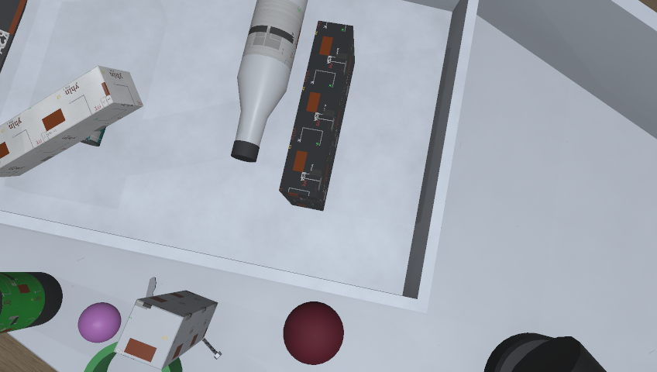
1. Could you estimate how far the point at <1, 302> is from the camera in cm? Answer in JSON.
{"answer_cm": 43.6}
2. Using depth, how far is the box at <66, 118> from the ball at <313, 332> in cm? Answer in JSON.
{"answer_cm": 33.1}
3. Which object, the box at <66, 118> or the point at <42, 163>, has more distance to the camera? Answer in JSON.
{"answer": "point at <42, 163>"}
4. How far is the point at <88, 249> from me, looking through this camera in cm? Answer in JSON.
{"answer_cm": 56.3}
5. Could you work out the distance between the point at <141, 294> and the point at <88, 249> in cm? Answer in JSON.
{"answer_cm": 8.1}
6. Estimate the true distance between the point at <1, 302> and the point at <170, 101>. (Unit: cm) Answer in JSON.
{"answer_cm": 28.1}
